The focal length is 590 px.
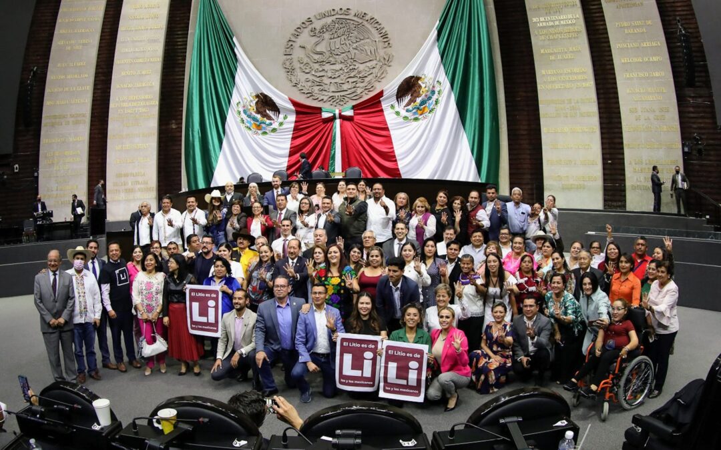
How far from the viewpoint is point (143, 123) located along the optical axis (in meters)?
15.1

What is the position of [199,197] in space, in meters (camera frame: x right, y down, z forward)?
(-2.97, -0.50, 10.83)

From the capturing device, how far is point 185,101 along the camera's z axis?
50.6 feet

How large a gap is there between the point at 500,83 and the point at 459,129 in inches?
77.3

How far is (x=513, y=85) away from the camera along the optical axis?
573 inches

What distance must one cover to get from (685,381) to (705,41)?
1008 centimetres

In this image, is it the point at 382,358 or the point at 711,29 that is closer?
the point at 382,358

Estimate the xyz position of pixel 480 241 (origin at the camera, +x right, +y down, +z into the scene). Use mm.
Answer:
(1469, 205, 7203)

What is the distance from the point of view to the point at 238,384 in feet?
20.9

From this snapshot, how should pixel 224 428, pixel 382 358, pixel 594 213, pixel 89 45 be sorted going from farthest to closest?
1. pixel 89 45
2. pixel 594 213
3. pixel 382 358
4. pixel 224 428

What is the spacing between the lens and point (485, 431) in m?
2.94

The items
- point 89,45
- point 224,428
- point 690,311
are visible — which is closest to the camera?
point 224,428

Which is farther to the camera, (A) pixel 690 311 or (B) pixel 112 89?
(B) pixel 112 89

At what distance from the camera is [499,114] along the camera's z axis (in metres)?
14.6

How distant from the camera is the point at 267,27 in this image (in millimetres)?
15227

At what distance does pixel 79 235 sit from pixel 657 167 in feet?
42.1

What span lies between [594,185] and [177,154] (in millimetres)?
10396

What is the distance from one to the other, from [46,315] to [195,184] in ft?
26.9

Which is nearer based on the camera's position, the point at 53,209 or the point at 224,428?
the point at 224,428

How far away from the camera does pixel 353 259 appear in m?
6.69

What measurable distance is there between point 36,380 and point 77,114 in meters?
10.4

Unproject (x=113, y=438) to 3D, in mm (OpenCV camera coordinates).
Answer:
(-1312, 1134, 3117)

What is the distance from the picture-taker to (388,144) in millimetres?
13977
